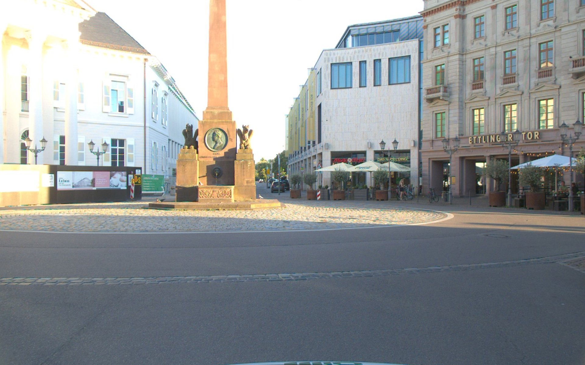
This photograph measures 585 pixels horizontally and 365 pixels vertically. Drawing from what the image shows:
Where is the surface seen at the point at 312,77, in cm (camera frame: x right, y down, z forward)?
(175, -1093, 5535)

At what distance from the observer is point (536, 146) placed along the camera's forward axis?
36.1m

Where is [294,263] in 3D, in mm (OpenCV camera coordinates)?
(-50, 1450, 8935)

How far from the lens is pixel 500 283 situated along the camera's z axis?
7281 mm

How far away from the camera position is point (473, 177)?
42389mm

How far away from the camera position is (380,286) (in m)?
7.09

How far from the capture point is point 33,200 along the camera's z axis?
32506 mm

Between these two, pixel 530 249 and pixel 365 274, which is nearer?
pixel 365 274

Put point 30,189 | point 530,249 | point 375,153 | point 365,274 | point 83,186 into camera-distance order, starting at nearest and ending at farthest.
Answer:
point 365,274
point 530,249
point 30,189
point 83,186
point 375,153

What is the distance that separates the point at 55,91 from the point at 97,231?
113 ft

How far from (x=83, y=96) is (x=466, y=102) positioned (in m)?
34.0

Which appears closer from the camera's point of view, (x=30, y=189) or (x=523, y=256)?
(x=523, y=256)

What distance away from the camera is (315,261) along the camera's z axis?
9.08 m

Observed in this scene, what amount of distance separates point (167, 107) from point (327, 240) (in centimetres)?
5007

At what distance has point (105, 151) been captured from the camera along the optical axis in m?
46.1

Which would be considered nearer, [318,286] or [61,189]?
[318,286]

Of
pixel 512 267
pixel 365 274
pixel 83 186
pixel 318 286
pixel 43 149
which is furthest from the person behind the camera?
pixel 43 149

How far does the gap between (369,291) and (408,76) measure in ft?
138

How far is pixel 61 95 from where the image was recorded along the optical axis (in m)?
43.6

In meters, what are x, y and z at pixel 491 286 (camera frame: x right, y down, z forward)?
(2.80, 1.48, 7.10)

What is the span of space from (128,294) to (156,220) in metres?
10.5

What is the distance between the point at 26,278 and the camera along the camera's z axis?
7.69 meters

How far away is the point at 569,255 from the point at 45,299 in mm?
9746
